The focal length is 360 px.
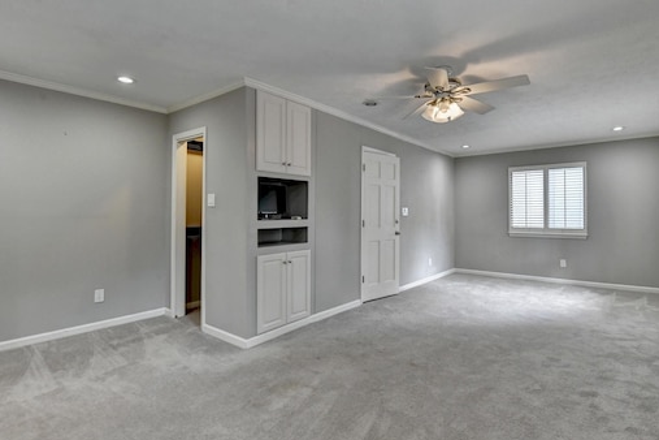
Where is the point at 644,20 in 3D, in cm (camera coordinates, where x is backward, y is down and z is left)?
(-226, -127, -201)

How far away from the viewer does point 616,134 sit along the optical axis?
18.0 feet

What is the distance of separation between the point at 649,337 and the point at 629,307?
1319 millimetres

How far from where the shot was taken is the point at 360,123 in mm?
4753

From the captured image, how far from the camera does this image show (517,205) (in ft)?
21.8

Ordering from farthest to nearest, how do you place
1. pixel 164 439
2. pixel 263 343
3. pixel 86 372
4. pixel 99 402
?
pixel 263 343 → pixel 86 372 → pixel 99 402 → pixel 164 439

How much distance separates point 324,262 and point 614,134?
499 cm

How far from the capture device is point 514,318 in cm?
424

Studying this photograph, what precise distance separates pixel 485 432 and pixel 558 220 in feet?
17.5

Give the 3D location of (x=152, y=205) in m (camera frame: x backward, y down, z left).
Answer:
(-4.27, -0.18, 2.10)

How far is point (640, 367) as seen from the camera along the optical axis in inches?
114

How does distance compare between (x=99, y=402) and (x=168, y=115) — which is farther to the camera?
(x=168, y=115)

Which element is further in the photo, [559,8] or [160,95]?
[160,95]

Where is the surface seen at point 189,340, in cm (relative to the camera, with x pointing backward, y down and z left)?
(-355, 118, 138)

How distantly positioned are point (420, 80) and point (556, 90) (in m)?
1.47

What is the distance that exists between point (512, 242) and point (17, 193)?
718cm

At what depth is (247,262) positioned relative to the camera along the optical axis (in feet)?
11.1

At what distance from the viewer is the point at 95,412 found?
2300mm

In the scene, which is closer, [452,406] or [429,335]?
[452,406]

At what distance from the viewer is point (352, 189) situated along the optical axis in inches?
185

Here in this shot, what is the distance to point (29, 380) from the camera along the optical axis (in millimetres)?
2701

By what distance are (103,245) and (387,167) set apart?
373 cm

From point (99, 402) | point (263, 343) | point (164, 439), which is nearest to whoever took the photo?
point (164, 439)
